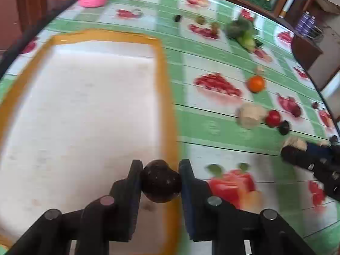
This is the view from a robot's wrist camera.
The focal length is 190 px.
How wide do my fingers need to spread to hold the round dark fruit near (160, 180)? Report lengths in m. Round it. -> 0.03 metres.
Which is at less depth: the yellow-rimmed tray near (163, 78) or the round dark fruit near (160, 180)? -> The round dark fruit.
